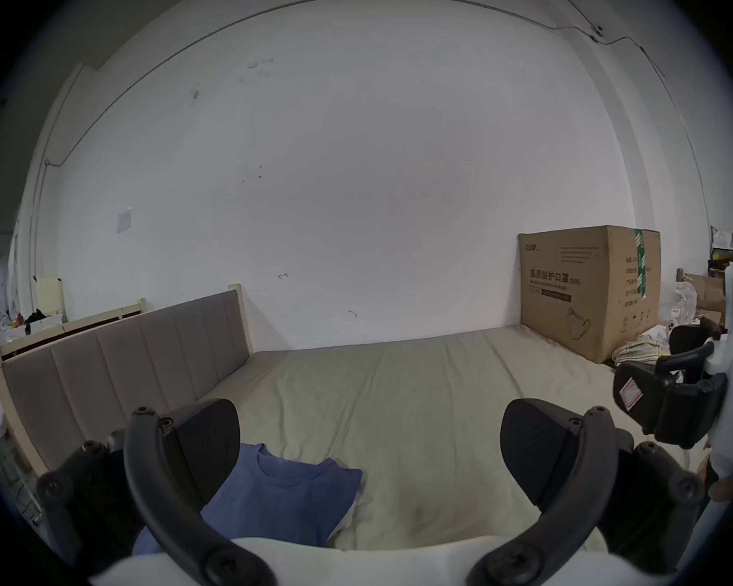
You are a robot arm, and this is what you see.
3D distance between the point at column 490, row 271 and the point at column 381, row 162 (centimetres): 79
range the point at column 398, row 339 to the point at column 403, row 264 (centimetres): 38
the point at column 381, row 162 z distance from camera (centimetres): 105
distance between the point at column 340, row 340 and the point at column 363, row 150 (centimetres): 97
distance from camera to the point at column 490, row 271 (centimetres): 112
